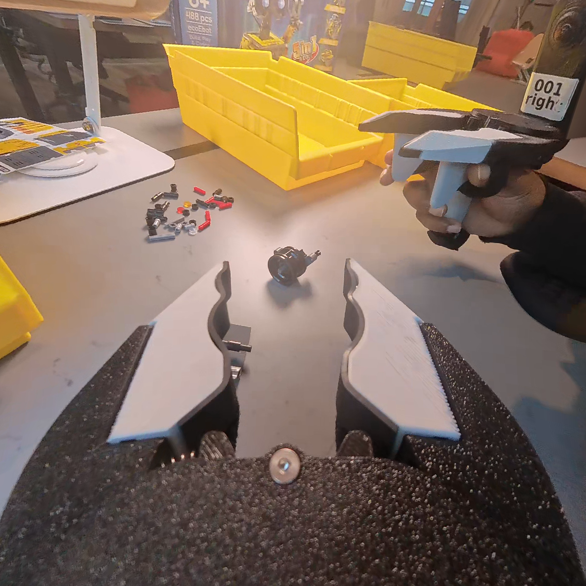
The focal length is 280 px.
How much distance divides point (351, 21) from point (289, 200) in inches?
30.12

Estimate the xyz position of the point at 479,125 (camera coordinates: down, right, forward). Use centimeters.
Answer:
(-14.7, 16.3, 24.3)

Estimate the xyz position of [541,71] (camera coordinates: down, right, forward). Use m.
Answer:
(-0.182, 0.204, 0.227)

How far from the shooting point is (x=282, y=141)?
333 mm

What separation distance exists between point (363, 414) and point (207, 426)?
1.53 inches

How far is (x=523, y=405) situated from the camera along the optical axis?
0.215m

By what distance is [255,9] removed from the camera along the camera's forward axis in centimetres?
47.0

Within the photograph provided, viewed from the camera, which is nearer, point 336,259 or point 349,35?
point 336,259

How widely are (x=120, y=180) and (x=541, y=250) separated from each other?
18.56 inches

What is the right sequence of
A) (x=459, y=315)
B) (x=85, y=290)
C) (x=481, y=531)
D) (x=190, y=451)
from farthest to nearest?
1. (x=459, y=315)
2. (x=85, y=290)
3. (x=190, y=451)
4. (x=481, y=531)

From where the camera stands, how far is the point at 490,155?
198 millimetres

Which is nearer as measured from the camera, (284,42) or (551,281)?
(551,281)

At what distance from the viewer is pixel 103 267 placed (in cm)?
23.7

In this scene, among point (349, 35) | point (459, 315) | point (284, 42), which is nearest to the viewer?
point (459, 315)

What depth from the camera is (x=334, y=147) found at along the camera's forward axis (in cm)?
37.8

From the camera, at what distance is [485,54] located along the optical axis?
96.37 inches

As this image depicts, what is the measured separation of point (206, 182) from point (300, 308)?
23.3cm

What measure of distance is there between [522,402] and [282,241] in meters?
0.254

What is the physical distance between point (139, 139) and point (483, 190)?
45.2cm

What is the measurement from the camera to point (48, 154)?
0.319m

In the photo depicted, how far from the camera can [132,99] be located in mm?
1918

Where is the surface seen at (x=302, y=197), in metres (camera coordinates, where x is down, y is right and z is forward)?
(-0.131, 0.012, 0.377)

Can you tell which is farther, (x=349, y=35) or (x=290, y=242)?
(x=349, y=35)
